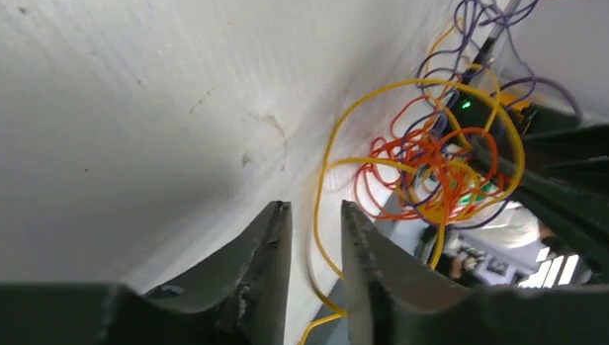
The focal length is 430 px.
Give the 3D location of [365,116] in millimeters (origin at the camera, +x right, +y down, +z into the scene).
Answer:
(36, -34, 249)

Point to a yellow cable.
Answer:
(323, 173)

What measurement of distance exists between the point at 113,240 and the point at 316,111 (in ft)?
0.334

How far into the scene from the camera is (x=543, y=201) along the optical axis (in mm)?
214

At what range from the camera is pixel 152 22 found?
0.302 feet

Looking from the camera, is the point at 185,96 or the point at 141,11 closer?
the point at 141,11

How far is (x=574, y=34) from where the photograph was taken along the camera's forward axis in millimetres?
643

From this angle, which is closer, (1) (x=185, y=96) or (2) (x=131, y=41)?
(2) (x=131, y=41)

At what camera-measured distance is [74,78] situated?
83mm

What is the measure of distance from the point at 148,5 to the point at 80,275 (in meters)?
0.068

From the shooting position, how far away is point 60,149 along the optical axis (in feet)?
0.288

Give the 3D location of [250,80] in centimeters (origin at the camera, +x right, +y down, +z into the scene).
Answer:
(-1.7, -2.9, 13.4)

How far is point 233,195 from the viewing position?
6.22 inches

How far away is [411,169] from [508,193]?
2.07 inches

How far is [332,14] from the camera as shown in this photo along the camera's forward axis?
15.9 centimetres

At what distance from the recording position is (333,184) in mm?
253

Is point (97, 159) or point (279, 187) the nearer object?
point (97, 159)

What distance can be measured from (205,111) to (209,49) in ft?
0.059
